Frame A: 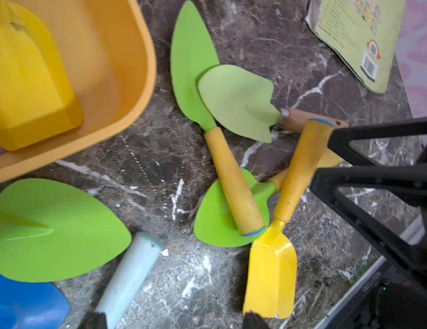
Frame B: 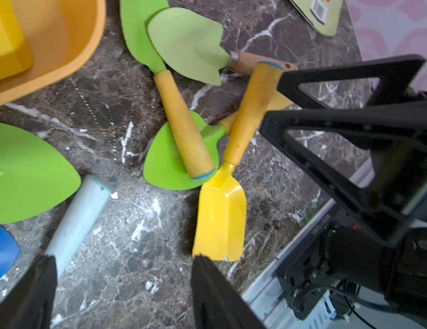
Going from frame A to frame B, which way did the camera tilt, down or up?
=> down
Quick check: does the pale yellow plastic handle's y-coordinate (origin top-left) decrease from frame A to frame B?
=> yes
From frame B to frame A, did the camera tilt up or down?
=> up
